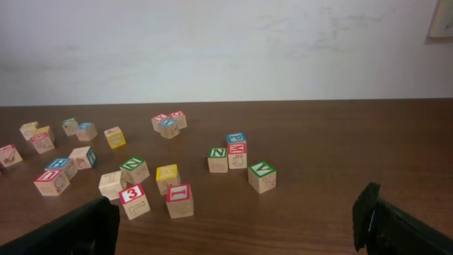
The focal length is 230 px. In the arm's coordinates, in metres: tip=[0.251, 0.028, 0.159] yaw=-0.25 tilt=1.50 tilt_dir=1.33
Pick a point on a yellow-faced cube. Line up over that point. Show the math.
Yellow-faced cube: pixel (114, 134)
Where the gripper would land: below the picture
Error right in the picture ~ -0.244 m
Error up in the picture ~ 0.336 m
Picture right, in the arm's axes = (cos(yaw), sin(yaw)) = (cos(-0.25), sin(-0.25)) = (0.969, -0.247)
Picture up, in the arm's axes = (-sin(yaw), cos(yaw)) = (0.247, 0.969)
Move = error right * picture right + error up * picture up = -0.244 * (0.969, -0.247) + 0.336 * (0.247, 0.969) = (-0.153, 0.386) m
New position = tip + move = (0.251, 0.028) + (-0.153, 0.386) = (0.098, 0.414) m
Length of the move = sqrt((-0.153)**2 + 0.386**2) = 0.415 m
Already lined up (within 0.02 m)? 0.415 >= 0.02, so no
